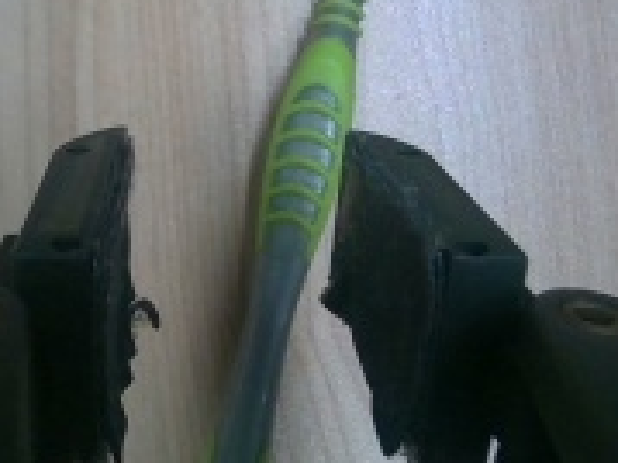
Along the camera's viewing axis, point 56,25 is 0.133 m out.
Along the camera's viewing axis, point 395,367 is 0.086 m out.
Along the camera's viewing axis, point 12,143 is 0.132 m out.
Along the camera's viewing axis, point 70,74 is 0.134 m out.
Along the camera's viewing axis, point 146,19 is 0.136 m out.
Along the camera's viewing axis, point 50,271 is 0.071 m out.
